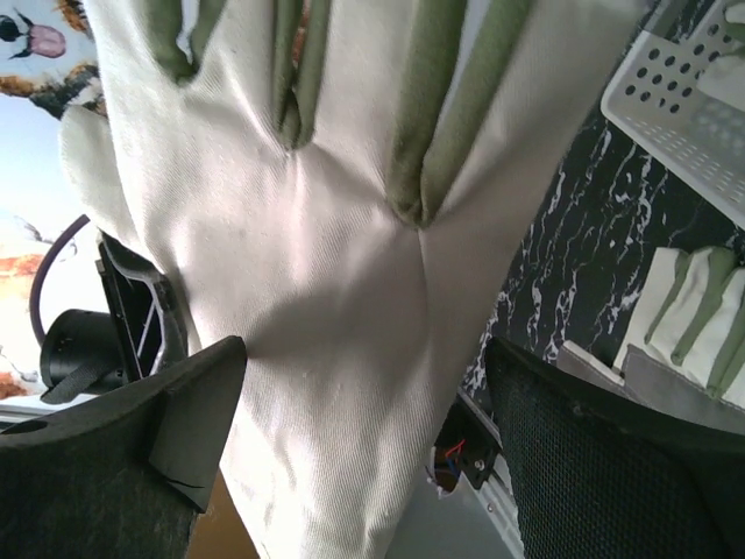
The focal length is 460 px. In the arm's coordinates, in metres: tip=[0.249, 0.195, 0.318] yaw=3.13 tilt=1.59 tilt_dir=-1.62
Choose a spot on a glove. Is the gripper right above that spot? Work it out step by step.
Glove: pixel (332, 210)
Where the gripper would land: right of the image
Gap right in the image ≈ 0.040 m (measured in the arm's xy plane; from this camera angle, the point appears left of the landing spot)
Gap up in the image ≈ 0.012 m
Image right, in the arm's axes = (cos(yaw), sin(yaw)) = (cos(3.13), sin(3.13)) = (-1.000, 0.012)
Image up, in the arm's axes = (-sin(yaw), cos(yaw)) = (-0.012, -1.000)
Move = gap right · image right + gap up · image up = 0.040 · (-1.000, 0.012) + 0.012 · (-0.012, -1.000) = (-0.040, -0.012) m
New position = tip + move = (0.249, 0.195) + (-0.040, -0.012) = (0.209, 0.183) m
Distance to move = √((-0.040)² + (-0.012)²) = 0.042 m
Lined up (within 0.02 m)? 0.042 ≥ 0.02, so no
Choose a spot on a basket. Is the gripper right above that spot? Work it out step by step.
Basket: pixel (689, 131)
Where the gripper would land: right of the image
Gap right in the image ≈ 0.033 m (measured in the arm's xy plane; from this camera angle, the point appears left of the landing spot)
Gap up in the image ≈ 0.266 m
Image right, in the arm's axes = (cos(yaw), sin(yaw)) = (cos(3.13), sin(3.13)) = (-1.000, 0.012)
Image up, in the arm's axes = (-sin(yaw), cos(yaw)) = (-0.012, -1.000)
Move = gap right · image right + gap up · image up = 0.033 · (-1.000, 0.012) + 0.266 · (-0.012, -1.000) = (-0.036, -0.266) m
New position = tip + move = (0.249, 0.195) + (-0.036, -0.266) = (0.213, -0.071) m
Distance to move = √((-0.036)² + (-0.266)²) = 0.268 m
Lined up (within 0.02 m)? 0.268 ≥ 0.02, so no
